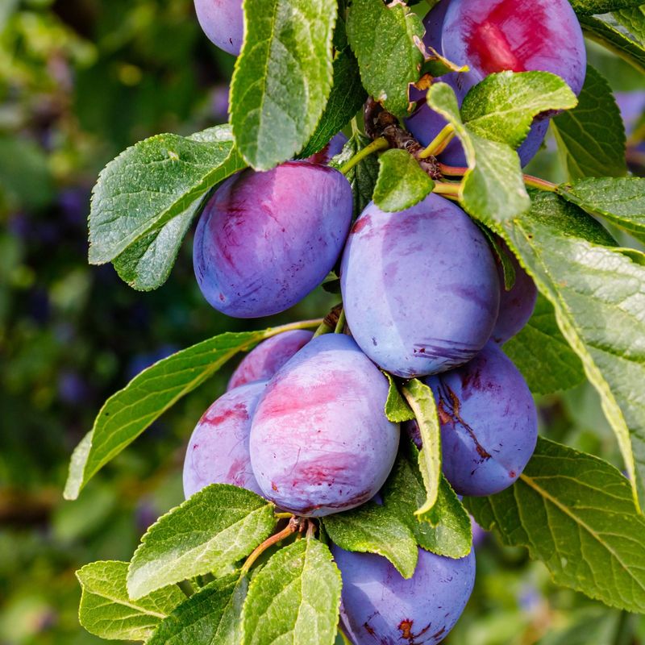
**Question:** Which is nearer to us in this shot, the green leaf at (156, 398) or the plum at (419, 288)? Reply in plain English.
**Answer:** Pretty sure it's the plum.

**Question:** Judge whether the red blushed plum at (324, 430) lies more than 60 cm away from the camera. Answer yes or no.
**Answer:** no

**Question:** Quick one: depth of the plum stem at (271, 543)? A rough figure will do. Reply in plain English.
**Answer:** It's 31 cm away.

